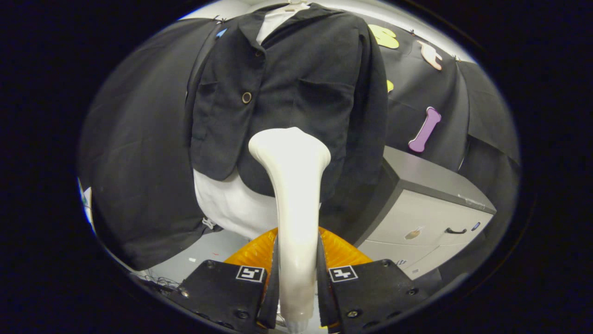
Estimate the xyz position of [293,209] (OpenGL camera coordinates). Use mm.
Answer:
(-6, -40, -124)

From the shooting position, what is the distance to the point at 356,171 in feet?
0.921

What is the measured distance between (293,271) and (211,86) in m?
0.387

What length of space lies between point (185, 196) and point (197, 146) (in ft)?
2.924

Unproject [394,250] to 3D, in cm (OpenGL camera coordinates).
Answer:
(23.6, -23.4, -25.9)

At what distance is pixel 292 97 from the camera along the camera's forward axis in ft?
0.707

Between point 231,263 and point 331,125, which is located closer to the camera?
point 231,263

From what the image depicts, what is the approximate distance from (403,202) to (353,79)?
253 millimetres

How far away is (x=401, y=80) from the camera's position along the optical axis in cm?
46.0

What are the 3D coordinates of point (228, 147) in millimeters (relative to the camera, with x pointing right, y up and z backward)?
(-139, 47, -262)

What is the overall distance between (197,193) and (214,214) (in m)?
0.081

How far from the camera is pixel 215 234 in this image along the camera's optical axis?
1.015 meters

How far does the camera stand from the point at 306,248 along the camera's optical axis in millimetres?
101

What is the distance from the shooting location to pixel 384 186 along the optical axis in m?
0.231

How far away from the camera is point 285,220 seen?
121mm

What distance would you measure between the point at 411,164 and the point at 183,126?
59.5 cm

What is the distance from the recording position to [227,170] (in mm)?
269

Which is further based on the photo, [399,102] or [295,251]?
[399,102]

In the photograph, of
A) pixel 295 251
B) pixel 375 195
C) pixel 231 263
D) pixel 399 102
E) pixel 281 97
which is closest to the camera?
pixel 231 263

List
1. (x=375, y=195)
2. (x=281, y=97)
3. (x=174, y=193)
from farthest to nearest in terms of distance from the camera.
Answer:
1. (x=174, y=193)
2. (x=375, y=195)
3. (x=281, y=97)

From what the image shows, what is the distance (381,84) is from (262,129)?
0.238m

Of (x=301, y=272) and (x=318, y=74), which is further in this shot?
(x=318, y=74)

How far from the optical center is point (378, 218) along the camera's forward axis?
0.232m
